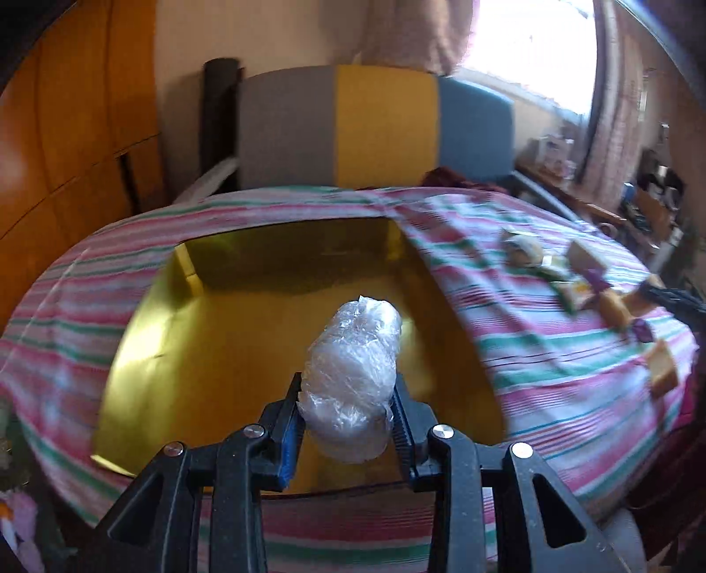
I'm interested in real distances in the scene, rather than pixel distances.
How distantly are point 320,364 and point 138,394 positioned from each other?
20.0 centimetres

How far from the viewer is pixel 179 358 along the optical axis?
225 mm

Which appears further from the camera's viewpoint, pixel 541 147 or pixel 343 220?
pixel 541 147

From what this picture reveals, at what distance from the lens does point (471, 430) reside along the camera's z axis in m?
0.166

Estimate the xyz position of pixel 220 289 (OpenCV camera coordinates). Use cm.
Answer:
(-14.9, -2.1, 29.7)

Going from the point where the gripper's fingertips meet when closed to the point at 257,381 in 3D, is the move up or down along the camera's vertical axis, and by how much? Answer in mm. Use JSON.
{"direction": "down", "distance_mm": 28}

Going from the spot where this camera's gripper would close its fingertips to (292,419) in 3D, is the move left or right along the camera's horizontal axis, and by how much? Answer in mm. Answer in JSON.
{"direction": "left", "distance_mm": 18}

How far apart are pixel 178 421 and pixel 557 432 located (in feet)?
1.078

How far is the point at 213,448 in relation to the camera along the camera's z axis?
7.1cm

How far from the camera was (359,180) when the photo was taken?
36.60 inches

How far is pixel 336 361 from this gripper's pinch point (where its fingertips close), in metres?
0.038

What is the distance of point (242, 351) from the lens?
23.5 cm

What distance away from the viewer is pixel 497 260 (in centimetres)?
36.0

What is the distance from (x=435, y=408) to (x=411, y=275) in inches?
5.67

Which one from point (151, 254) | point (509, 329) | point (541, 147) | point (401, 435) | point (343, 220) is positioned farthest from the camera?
point (541, 147)

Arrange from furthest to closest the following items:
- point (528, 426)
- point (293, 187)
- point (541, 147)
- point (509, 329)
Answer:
1. point (541, 147)
2. point (293, 187)
3. point (509, 329)
4. point (528, 426)

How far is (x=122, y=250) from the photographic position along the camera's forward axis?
381 mm

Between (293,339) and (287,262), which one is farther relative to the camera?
(287,262)

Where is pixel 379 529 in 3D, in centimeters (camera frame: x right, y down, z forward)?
(2.1, 14.4, 13.2)

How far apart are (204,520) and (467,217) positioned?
0.556m

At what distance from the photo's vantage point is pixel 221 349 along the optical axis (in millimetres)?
236

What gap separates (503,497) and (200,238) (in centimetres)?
35.4

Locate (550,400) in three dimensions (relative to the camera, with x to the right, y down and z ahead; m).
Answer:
(0.191, 0.088, 0.191)

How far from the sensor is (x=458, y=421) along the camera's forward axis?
0.604 feet

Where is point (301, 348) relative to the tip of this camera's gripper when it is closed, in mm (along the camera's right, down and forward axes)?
(-41, 3, 110)

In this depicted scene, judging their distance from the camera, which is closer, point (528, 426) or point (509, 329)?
point (528, 426)

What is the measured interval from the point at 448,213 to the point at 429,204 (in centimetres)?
3.8
